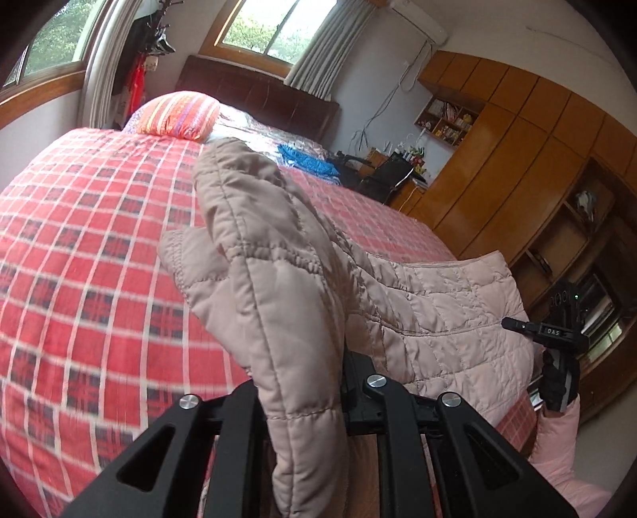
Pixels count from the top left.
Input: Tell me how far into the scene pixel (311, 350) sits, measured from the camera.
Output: 8 cm or so.
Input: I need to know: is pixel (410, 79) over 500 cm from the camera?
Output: nope
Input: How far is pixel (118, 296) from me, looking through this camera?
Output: I'd say 21 cm.
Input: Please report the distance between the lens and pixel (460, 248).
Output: 176 cm, roughly.
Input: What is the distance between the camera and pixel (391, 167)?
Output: The depth is 242 cm.
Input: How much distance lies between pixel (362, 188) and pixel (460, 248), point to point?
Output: 111 cm
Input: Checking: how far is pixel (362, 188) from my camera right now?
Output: 230 cm.
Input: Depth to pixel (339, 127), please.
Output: Looks like 255 cm.
